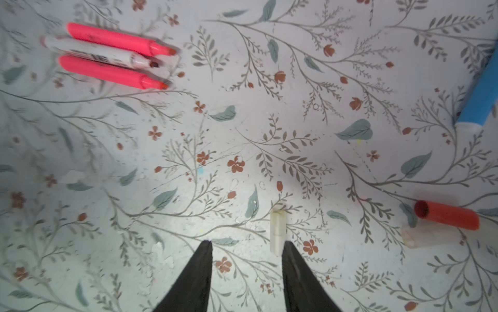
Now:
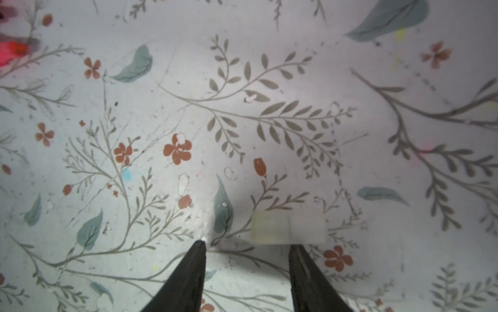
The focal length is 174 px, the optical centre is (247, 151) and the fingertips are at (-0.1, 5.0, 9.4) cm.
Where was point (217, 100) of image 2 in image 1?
[265, 145]
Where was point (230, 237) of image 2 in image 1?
[253, 221]
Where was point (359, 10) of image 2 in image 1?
[343, 125]
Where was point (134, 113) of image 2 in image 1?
[217, 138]
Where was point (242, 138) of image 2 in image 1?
[274, 168]
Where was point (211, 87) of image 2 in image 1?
[264, 138]
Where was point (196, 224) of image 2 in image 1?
[235, 209]
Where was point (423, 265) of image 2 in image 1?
[353, 260]
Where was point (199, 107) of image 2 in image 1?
[254, 146]
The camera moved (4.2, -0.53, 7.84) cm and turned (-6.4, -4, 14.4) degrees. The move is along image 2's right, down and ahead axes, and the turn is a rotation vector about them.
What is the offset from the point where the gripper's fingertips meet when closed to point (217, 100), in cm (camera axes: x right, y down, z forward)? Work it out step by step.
In image 1: (265, 145)
Lens distortion: small
Corrected for the turn = (265, 145) rotated by (6.4, 4, -14.4) degrees = (273, 119)
Shift in x = 273 - 217 = 56 px
Pixels from centre = 273 - 247 = 26 px
Depth = (focal length × move right - pixels from centre × move ahead) / shift = (174 × 4.2 - 26 × 7.84) / 56 = (730.8 - 203.84) / 56 = 526.96 / 56 = 9.4 cm
Right of the camera ≈ -1.6 cm
Down from the camera ≈ -2.6 cm
Offset = (right, down, depth) - fingertips = (-1.6, -2.6, 9.4) - (-0.1, 5.0, 9.4) = (-1.5, -7.6, 0.0) cm
If I closed now, would that point be between the fingertips? no
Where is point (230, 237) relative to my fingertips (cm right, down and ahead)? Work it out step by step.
In image 1: (253, 221)
Lens distortion: small
Corrected for the turn = (253, 221) rotated by (6.4, 4, -14.4) degrees = (279, 195)
Shift in x = 279 - 230 = 49 px
Pixels from centre = 279 - 247 = 32 px
Depth = (focal length × move right - pixels from centre × move ahead) / shift = (174 × 4.2 - 32 × 7.84) / 49 = (730.8 - 250.88) / 49 = 479.92 / 49 = 9.8 cm
Right of the camera ≈ -1.0 cm
Down from the camera ≈ 4.5 cm
Offset = (right, down, depth) - fingertips = (-1.0, 4.5, 9.8) - (-0.1, 5.0, 9.4) = (-0.9, -0.5, 0.4) cm
If I closed now, would that point be between the fingertips? maybe
